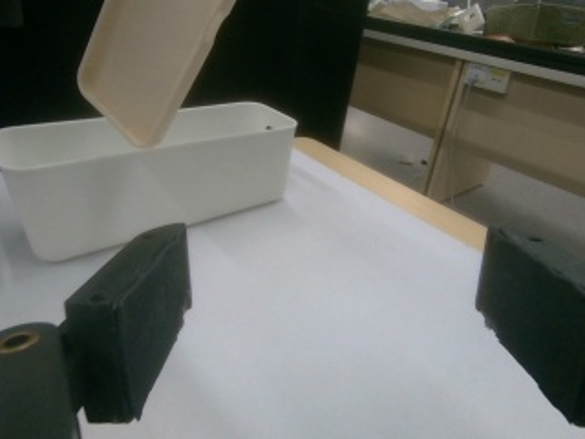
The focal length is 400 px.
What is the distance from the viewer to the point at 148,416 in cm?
23.8

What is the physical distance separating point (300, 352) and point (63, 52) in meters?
0.76

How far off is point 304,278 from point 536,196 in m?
2.47

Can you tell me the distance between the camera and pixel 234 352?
283 mm

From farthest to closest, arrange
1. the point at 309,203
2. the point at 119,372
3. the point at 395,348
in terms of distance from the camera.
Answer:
the point at 309,203 → the point at 395,348 → the point at 119,372

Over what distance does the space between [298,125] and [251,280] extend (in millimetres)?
1065

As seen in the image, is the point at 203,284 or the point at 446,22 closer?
the point at 203,284

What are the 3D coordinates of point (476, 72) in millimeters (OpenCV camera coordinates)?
(779, -624, 1665)

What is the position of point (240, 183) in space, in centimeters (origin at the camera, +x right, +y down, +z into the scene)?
(-5.5, -3.8, 42.1)

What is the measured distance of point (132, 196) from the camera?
35.1 centimetres

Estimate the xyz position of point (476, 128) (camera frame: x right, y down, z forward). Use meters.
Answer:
(0.822, -0.405, 1.758)

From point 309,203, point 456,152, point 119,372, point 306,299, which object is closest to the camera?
point 119,372

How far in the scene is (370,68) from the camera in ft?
6.88

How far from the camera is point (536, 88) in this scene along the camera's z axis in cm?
152.2

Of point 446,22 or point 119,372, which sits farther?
point 446,22

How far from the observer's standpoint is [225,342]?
0.953 feet

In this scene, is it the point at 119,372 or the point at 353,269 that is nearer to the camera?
the point at 119,372

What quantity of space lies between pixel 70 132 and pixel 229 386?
281mm

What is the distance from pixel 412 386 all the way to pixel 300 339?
0.278 feet

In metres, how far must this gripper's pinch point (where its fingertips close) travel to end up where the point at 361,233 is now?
0.33

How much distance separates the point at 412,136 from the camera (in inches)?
121.00

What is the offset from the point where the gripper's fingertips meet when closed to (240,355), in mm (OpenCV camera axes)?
(-47, 90, 169)

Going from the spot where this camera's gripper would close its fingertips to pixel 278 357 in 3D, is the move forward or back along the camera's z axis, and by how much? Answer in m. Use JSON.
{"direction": "forward", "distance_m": 0.170}

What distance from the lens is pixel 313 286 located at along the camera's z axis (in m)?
0.35

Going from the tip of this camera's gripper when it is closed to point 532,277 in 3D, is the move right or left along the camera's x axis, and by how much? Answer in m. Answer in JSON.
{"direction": "right", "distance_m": 0.039}

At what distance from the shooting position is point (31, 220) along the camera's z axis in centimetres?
31.4

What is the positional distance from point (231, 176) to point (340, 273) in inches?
5.85
